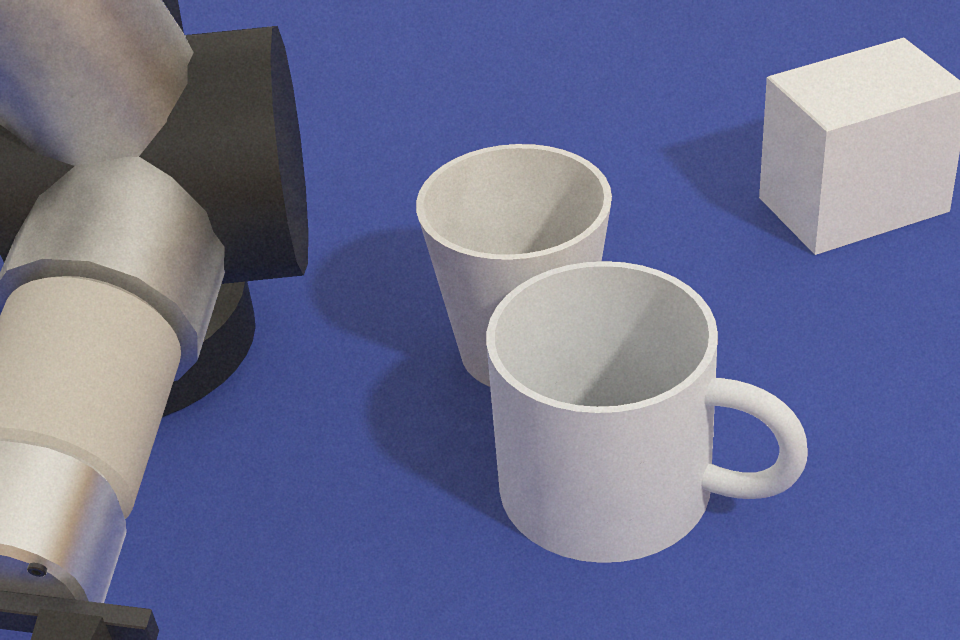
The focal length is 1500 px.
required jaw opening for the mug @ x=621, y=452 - 9.3 cm
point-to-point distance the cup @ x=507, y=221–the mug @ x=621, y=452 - 15.9 cm
